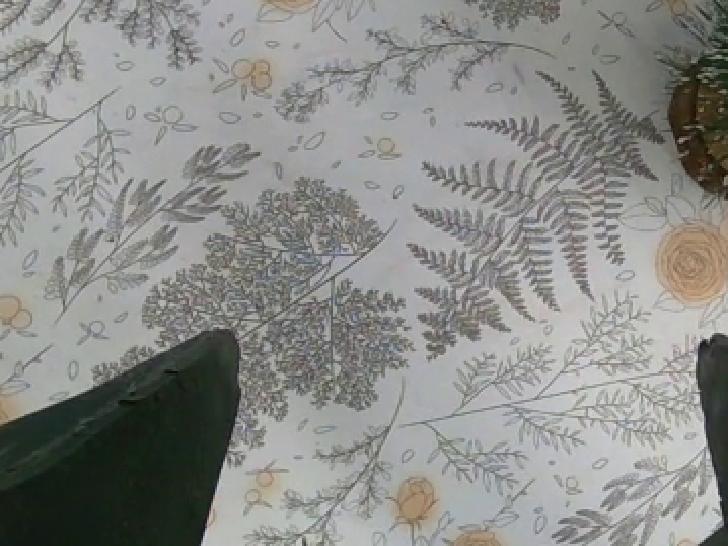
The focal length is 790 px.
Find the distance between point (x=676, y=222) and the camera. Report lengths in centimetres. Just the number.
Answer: 37.0
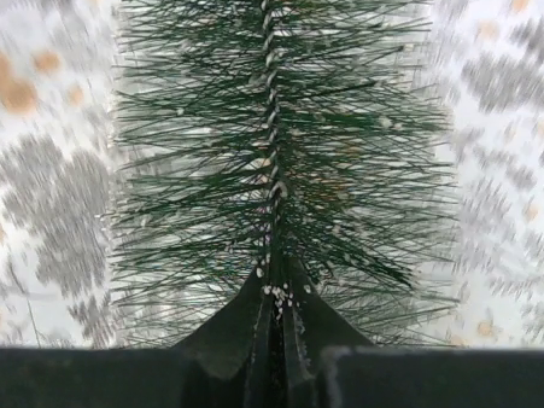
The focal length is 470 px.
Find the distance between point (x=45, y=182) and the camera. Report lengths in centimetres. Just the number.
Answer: 38.5
